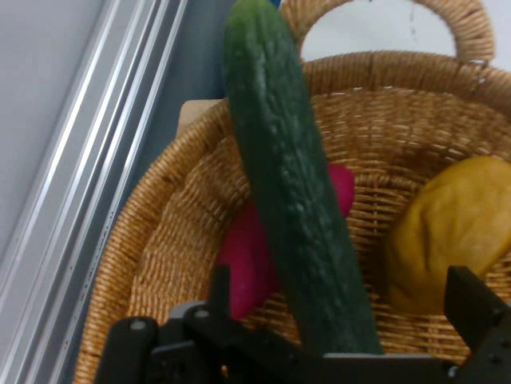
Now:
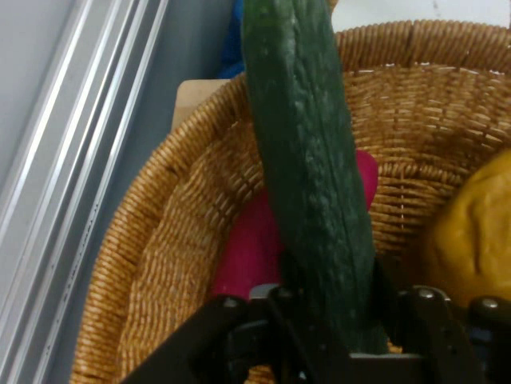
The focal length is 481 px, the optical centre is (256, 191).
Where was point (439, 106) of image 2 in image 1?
[406, 123]
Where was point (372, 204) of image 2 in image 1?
[350, 210]
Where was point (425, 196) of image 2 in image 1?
[395, 203]
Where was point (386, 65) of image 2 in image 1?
[354, 88]
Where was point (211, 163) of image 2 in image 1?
[204, 174]
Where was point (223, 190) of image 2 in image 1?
[216, 198]
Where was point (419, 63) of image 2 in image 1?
[383, 87]
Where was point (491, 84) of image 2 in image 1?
[447, 105]
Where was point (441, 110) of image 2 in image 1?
[408, 127]
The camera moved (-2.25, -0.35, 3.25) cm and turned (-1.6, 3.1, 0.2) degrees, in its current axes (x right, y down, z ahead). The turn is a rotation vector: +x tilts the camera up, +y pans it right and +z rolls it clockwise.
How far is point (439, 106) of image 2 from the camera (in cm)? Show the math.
In image 1: (406, 123)
Lens distortion: small
Corrected for the turn = (406, 123) rotated by (1.6, -3.1, -0.2) degrees = (378, 110)
Shift in x = 378 - 439 = -61 px
Pixels from centre = 378 - 256 = 122 px
Depth = (focal length * move right - pixels from centre * move ahead) / shift = (481 * (-2.25) - 122 * 3.25) / (-61) = (-1082.25 - 396.5) / (-61) = -1478.75 / (-61) = 24.2 cm
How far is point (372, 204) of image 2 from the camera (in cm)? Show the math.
In image 1: (350, 210)
Lens distortion: small
Corrected for the turn = (350, 210) rotated by (1.6, -3.1, -0.2) degrees = (323, 196)
Shift in x = 323 - 372 = -49 px
Pixels from centre = 323 - 256 = 67 px
Depth = (focal length * move right - pixels from centre * move ahead) / shift = (481 * (-2.25) - 67 * 3.25) / (-49) = (-1082.25 - 217.75) / (-49) = -1300 / (-49) = 26.5 cm
